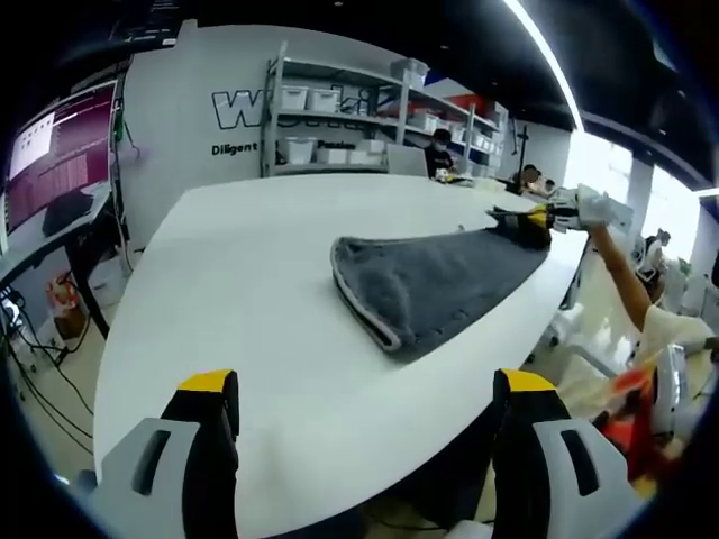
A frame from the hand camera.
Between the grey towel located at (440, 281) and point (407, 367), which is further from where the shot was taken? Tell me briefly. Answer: The grey towel located at (440, 281), by depth.
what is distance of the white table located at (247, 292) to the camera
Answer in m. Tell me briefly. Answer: The white table located at (247, 292) sits about 0.249 meters away.
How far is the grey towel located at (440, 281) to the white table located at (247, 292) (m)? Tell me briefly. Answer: Roughly 0.224 meters.
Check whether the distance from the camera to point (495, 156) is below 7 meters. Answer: yes
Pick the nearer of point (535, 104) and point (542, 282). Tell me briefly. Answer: That's point (542, 282).
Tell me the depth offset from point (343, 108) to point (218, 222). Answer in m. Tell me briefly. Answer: Something like -2.065 meters.
